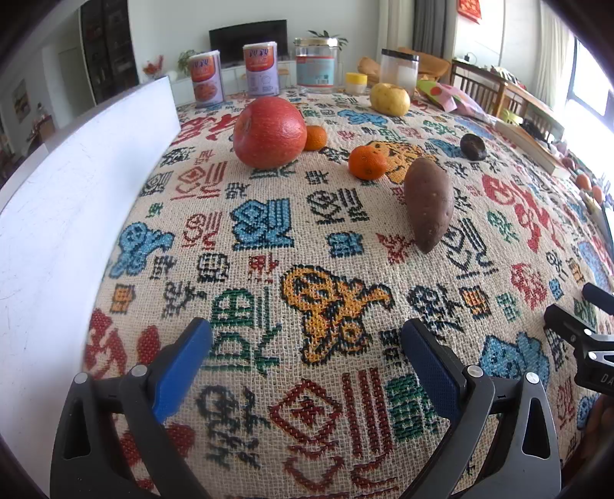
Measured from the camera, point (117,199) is 6 inches away.
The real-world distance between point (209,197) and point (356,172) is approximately 5 inches.
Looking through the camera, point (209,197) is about 7 inches away.
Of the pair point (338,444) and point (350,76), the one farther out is point (350,76).
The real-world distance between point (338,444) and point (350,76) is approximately 21 inches.
